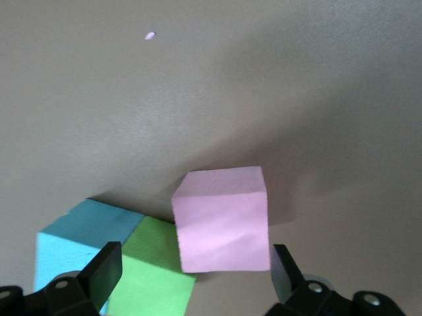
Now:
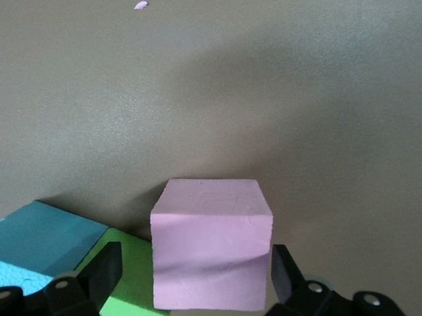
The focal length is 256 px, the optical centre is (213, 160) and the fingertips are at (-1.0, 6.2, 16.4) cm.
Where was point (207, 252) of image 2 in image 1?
[218, 225]
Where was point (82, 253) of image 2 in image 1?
[126, 234]
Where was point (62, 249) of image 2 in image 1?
[110, 232]
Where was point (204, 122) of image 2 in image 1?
[211, 122]
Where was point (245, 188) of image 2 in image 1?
[249, 173]
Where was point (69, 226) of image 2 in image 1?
[114, 216]
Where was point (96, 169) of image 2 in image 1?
[130, 169]
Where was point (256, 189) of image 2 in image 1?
[258, 173]
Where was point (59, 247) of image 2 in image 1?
[108, 231]
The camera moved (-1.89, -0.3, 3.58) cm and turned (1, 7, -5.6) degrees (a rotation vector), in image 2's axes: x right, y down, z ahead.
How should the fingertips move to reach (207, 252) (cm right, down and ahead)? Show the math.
In image 1: (218, 225)
Lens distortion: small
With the camera's turn undone = (218, 225) rotated by (-1, -7, 5.6) degrees = (180, 229)
Parallax in x = 180 - 207 = -27 px
Pixels from centre = 180 - 213 = -33 px
Depth = (focal length * move right - pixels from centre * move ahead) / parallax = (256 * (-1.89) - (-33) * 3.58) / (-27) = (-483.84 - (-118.14)) / (-27) = -365.7 / (-27) = 13.5 cm
Right of the camera = (x - centre x) * depth / focal length = (207 - 213) * 13.5 / 256 = -0.3 cm
Down from the camera = (y - centre y) * depth / focal length = (252 - 160) * 13.5 / 256 = 4.9 cm
From the fingertips = (right, down, depth) - fingertips = (-0.3, 4.9, 13.5) - (-1.0, 6.2, 16.4) = (0.7, -1.3, -2.9) cm
Between the fingers? maybe
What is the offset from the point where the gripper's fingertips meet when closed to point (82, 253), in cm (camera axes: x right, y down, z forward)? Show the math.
In image 1: (126, 234)
Lens distortion: small
With the camera's turn undone = (126, 234) rotated by (-1, -7, 5.6) degrees = (81, 232)
Parallax in y = 232 - 253 = -21 px
Pixels from centre = 232 - 160 = 72 px
Depth = (focal length * move down - pixels from centre * move ahead) / parallax = (256 * (-0.3) - 72 * 3.58) / (-21) = (-76.8 - 257.76) / (-21) = -334.56 / (-21) = 15.9 cm
Right of the camera = (x - centre x) * depth / focal length = (82 - 213) * 15.9 / 256 = -8.1 cm
Down from the camera = (y - centre y) * depth / focal length = (253 - 160) * 15.9 / 256 = 5.8 cm
From the fingertips = (right, down, depth) - fingertips = (-8.1, 5.8, 15.9) - (-1.0, 6.2, 16.4) = (-7.1, -0.4, -0.5) cm
Between the fingers? no
